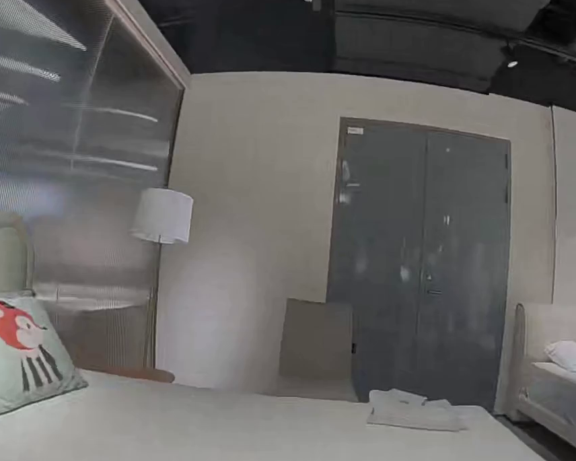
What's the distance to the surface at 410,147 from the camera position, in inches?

118 inches from the camera.

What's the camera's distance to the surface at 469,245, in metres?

That's 2.81 metres.

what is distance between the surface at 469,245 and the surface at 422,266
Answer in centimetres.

Around 43 centimetres.

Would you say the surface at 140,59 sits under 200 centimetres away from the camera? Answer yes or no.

No

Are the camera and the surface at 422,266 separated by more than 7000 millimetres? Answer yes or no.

No

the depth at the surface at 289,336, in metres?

Close to 1.99 metres.

